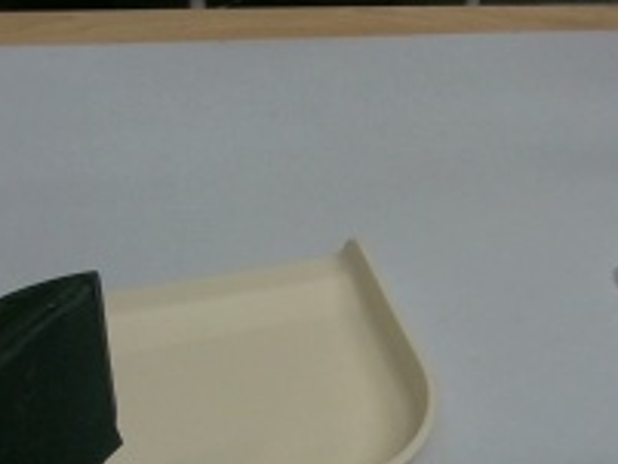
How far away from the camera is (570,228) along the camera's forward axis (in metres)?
0.287

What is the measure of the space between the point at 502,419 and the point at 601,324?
0.213 feet

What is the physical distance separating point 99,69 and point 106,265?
158mm

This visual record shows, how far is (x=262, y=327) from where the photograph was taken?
9.13 inches

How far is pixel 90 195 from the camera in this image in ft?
0.937

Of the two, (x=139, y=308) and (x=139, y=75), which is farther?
(x=139, y=75)

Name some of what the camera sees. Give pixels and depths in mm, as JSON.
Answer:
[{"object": "cream dustpan", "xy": [232, 397], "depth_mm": 208}]

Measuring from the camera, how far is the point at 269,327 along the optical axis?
0.232 meters

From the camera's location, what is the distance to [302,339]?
0.229 metres

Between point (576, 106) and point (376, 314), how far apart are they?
224mm

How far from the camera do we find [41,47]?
15.14 inches

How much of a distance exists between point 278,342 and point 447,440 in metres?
0.065

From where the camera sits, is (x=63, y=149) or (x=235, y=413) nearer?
(x=235, y=413)

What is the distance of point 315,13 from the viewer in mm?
506

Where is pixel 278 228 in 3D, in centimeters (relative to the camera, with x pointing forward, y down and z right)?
(27.5, -0.1, -1.2)

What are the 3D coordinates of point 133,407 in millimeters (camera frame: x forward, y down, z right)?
(204, 53, -52)

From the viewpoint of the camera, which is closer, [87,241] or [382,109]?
[87,241]

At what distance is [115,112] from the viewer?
1.106 feet
